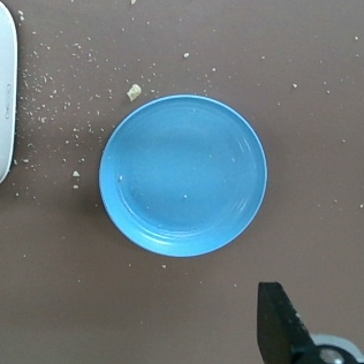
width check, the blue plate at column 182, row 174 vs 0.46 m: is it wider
No
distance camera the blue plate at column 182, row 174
I'd say 54.5 cm.
